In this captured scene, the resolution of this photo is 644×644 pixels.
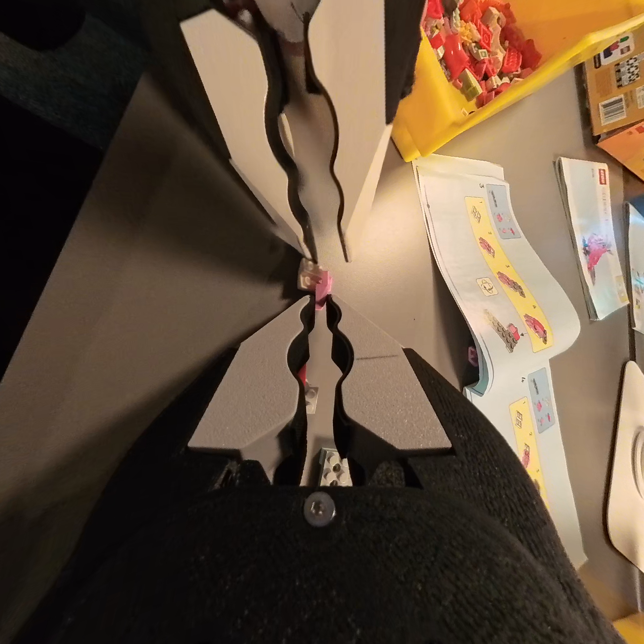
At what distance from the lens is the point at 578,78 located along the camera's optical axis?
38.0cm

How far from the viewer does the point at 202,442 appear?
66mm

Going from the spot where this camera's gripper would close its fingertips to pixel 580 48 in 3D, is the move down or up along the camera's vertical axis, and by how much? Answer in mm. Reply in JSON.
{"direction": "up", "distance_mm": 102}

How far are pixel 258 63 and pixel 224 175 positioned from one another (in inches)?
2.19

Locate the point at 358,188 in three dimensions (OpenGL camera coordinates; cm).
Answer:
(1.6, 5.7, -11.6)

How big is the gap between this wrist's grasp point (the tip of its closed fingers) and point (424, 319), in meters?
0.087

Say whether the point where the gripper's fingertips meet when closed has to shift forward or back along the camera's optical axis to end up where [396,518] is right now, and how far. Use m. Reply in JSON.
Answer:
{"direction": "back", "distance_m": 0.104}

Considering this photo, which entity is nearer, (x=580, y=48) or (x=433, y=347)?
(x=580, y=48)

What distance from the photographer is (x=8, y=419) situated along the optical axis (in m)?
0.096

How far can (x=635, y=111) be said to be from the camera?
33.8 cm

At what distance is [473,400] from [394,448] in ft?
0.579

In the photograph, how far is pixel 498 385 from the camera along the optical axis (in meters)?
0.195

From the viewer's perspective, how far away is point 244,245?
14.2 centimetres

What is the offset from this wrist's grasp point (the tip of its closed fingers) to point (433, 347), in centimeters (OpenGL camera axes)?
(8.2, -3.2, -4.4)

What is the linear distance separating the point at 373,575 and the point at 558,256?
0.380 metres

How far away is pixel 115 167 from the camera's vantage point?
0.119 metres

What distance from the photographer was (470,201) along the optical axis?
0.774 ft

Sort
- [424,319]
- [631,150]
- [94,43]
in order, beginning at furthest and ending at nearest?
[94,43] → [631,150] → [424,319]

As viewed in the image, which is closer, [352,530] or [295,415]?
[352,530]

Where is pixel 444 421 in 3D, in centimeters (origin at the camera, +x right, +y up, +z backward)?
(3.2, -2.6, -7.1)

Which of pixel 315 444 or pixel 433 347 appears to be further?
pixel 433 347

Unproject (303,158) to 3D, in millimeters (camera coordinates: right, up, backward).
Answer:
(-11, 99, -163)

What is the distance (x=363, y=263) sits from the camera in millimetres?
176

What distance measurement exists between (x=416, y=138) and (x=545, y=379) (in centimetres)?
24.7

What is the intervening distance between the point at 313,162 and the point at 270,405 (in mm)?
152

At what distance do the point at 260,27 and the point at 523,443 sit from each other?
319 mm

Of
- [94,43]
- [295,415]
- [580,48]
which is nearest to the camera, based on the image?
[295,415]
